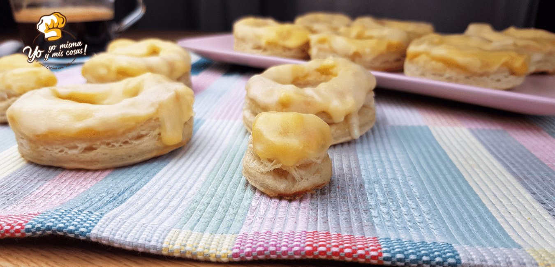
max dimension of the small round pastry at (103, 121) (centimetres):
7.8
